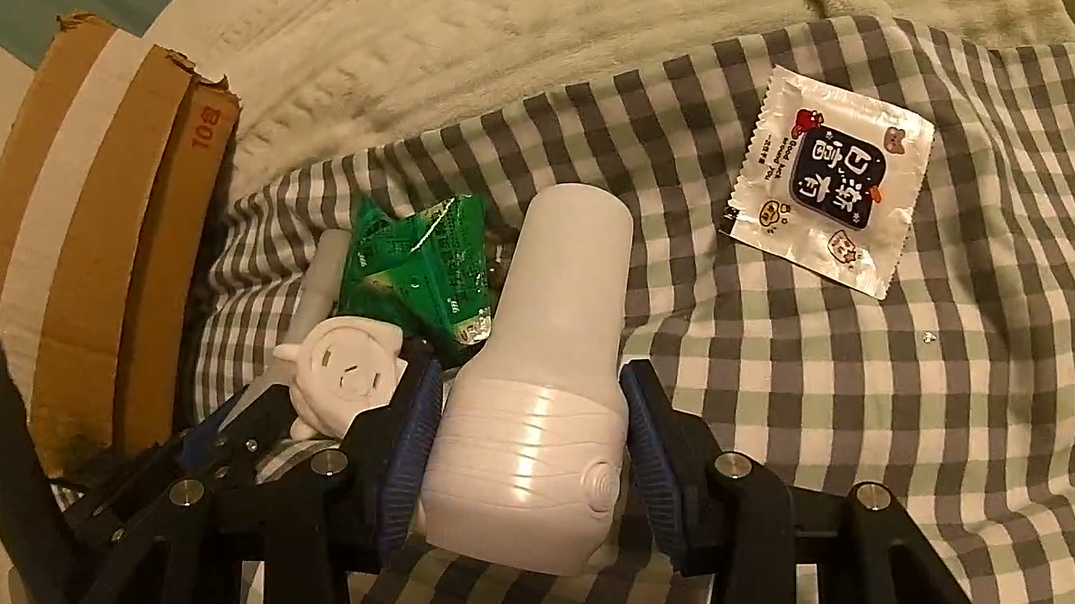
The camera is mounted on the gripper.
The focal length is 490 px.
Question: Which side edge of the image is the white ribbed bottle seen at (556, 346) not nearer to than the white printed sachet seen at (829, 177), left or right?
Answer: right

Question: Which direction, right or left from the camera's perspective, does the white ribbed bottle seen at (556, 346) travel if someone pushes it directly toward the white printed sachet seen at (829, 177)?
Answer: right

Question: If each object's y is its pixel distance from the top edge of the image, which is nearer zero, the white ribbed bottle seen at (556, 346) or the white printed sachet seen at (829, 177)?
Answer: the white printed sachet

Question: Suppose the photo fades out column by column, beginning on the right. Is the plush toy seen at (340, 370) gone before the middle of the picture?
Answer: no

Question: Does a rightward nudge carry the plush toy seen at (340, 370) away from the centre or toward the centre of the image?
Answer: toward the centre

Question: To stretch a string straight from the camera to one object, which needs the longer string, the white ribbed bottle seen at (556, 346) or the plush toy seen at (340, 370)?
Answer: the plush toy

